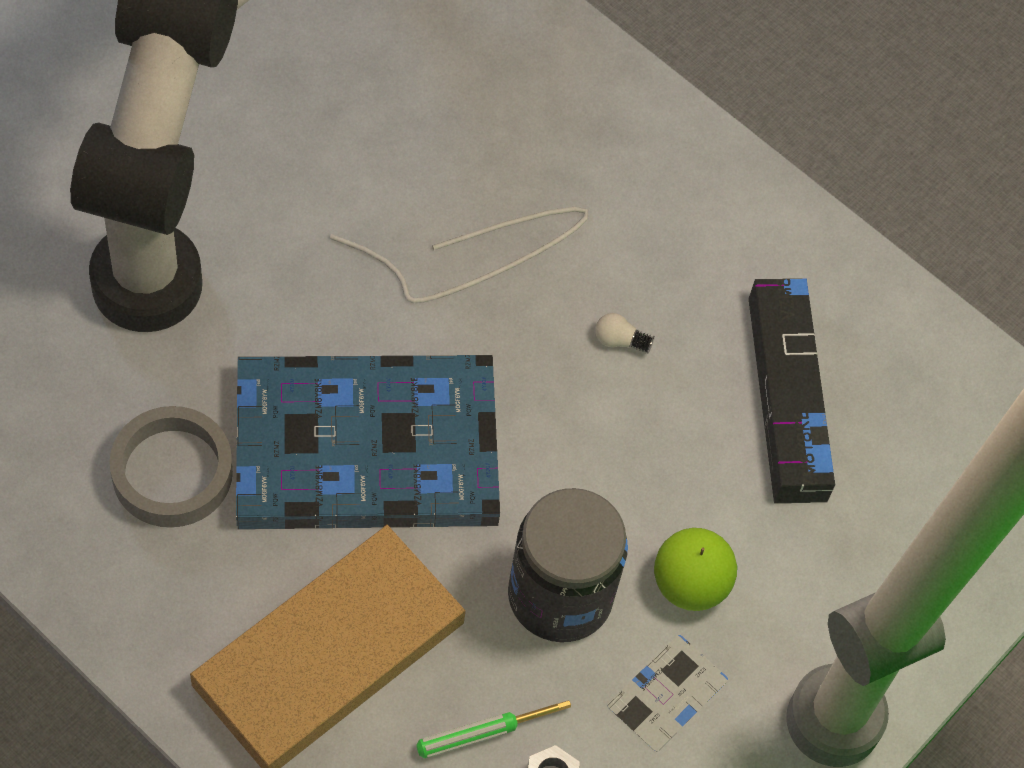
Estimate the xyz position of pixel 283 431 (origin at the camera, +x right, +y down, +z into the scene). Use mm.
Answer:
(-185, 38, 1860)

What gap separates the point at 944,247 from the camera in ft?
9.977

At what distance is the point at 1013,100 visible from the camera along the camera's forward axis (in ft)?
10.368

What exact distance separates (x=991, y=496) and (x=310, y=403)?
2.256ft

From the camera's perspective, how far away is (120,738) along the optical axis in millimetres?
2649

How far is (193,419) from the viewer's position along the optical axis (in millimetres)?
1860

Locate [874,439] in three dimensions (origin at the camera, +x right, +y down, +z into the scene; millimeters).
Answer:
(303, 46, 1924)

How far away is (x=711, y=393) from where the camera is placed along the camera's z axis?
193.3 cm

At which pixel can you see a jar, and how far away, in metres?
(567, 565), 1.719 metres

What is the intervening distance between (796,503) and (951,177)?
1.310 metres

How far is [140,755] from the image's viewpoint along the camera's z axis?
264.1cm

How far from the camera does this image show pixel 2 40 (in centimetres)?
204.7

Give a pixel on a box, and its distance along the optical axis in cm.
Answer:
[791, 391], 189.9 cm

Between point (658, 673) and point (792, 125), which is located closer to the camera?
point (658, 673)

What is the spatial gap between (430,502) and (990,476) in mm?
609

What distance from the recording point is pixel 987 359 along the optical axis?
1.968 m

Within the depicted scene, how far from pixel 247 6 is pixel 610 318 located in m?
0.459

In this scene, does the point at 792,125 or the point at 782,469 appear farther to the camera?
the point at 792,125
